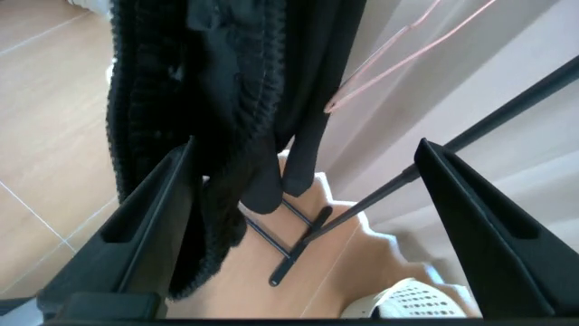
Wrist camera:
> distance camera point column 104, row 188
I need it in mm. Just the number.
1069
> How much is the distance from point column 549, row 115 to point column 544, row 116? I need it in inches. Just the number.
0.3
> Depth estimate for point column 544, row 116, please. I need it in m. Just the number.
0.558
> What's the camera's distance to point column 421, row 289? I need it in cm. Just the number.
87.6
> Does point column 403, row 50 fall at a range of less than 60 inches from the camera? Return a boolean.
True
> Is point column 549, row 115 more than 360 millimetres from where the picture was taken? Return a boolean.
True
